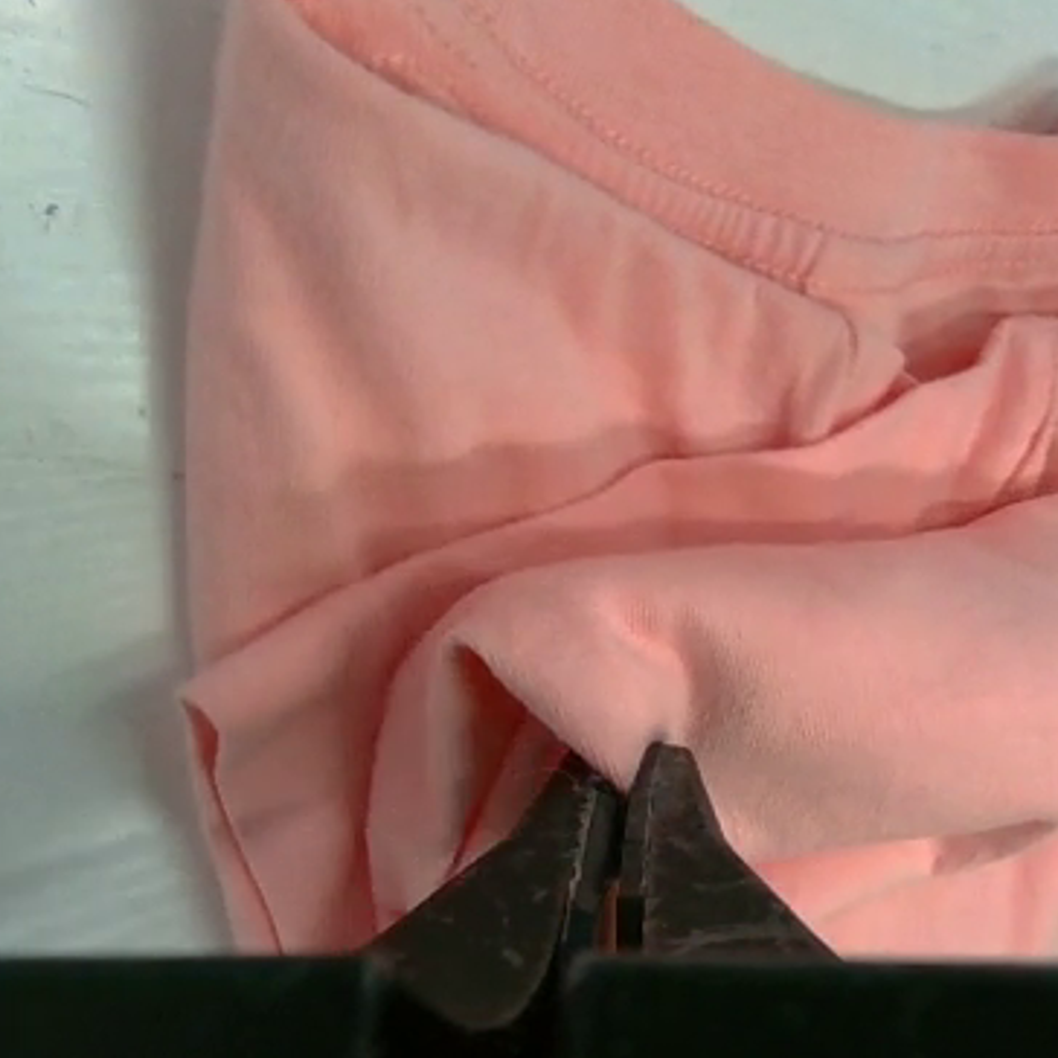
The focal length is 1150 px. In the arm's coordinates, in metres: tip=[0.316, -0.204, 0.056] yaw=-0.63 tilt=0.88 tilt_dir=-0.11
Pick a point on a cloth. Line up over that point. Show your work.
Cloth: at (728, 457)
Spot straight below the gripper: (473, 678)
Error right in the picture ≈ 0.039 m
Error up in the picture ≈ 0.027 m
Picture right, in the arm's axes = (cos(yaw), sin(yaw)) = (cos(-0.63), sin(-0.63)) = (0.808, -0.589)
Picture up, in the arm's axes = (-sin(yaw), cos(yaw)) = (0.589, 0.808)
Move = error right × picture right + error up × picture up = 0.039 × (0.808, -0.589) + 0.027 × (0.589, 0.808) = (0.047, -0.001) m
Goal = tip + move = (0.316, -0.204) + (0.047, -0.001) = (0.363, -0.205) m
Distance to move = √(0.047² + (-0.001)²) = 0.047 m
Already lined up (within 0.02 m)? 0.047 ≥ 0.02, so no
